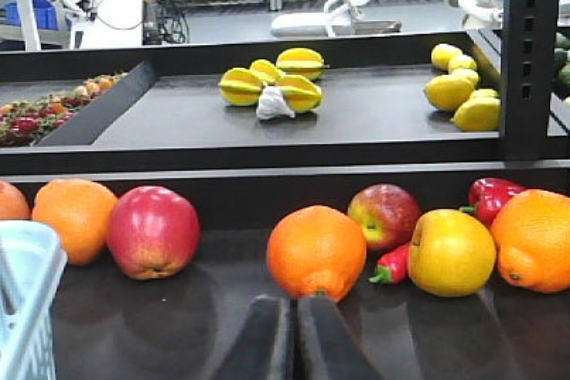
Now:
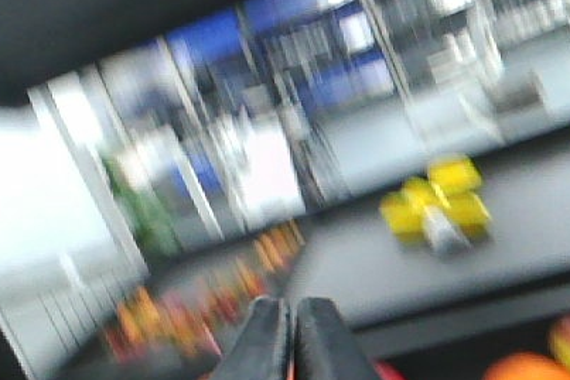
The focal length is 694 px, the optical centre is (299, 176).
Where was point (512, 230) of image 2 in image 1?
[340, 118]
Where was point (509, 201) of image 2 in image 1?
[344, 96]
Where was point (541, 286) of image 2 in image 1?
[352, 159]
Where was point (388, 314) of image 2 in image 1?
[196, 152]
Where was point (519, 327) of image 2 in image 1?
[322, 185]
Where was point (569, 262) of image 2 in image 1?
[385, 143]
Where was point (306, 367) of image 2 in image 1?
on the gripper
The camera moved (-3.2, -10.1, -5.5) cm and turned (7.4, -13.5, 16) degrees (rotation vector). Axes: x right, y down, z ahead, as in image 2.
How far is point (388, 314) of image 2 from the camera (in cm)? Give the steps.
Match in image 1: (196, 152)
Lens distortion: small
Without the rotation = (196, 152) rotated by (-7.4, 13.5, -16) degrees = (368, 247)
Parallax in y = 247 − 314 = -67 px
Pixels from centre = 247 − 176 = 71 px
Depth = (focal length × move down − pixels from centre × move ahead) / parallax = (694 × (-10.1) − 71 × (-5.5)) / (-67) = (-7009.4 − (-390.5)) / (-67) = -6618.9 / (-67) = 98.8 cm
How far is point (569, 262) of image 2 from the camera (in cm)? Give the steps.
Match in image 1: (385, 143)
Lens distortion: small
Without the rotation = (385, 143) rotated by (-7.4, 13.5, -16) degrees = (557, 185)
Parallax in y = 185 − 262 = -77 px
Pixels from centre = 185 − 176 = 9 px
Depth = (focal length × move down − pixels from centre × move ahead) / parallax = (694 × (-10.1) − 9 × (-5.5)) / (-77) = (-7009.4 − (-49.5)) / (-77) = -6959.9 / (-77) = 90.4 cm
